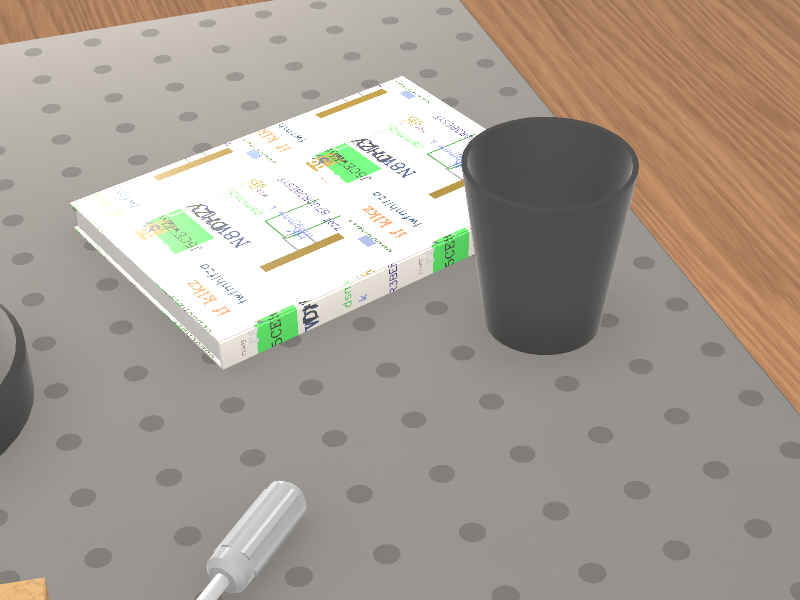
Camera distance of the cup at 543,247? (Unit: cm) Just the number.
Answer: 76.1
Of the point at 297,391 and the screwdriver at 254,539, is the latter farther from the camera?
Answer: no
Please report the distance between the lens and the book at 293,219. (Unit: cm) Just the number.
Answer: 88.4
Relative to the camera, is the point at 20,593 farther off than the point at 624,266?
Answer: no
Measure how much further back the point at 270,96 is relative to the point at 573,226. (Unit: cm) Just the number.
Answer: 27.8
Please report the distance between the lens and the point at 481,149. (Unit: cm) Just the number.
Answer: 80.1
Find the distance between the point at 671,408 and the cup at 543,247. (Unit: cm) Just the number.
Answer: 10.3
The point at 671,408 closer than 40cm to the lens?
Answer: no
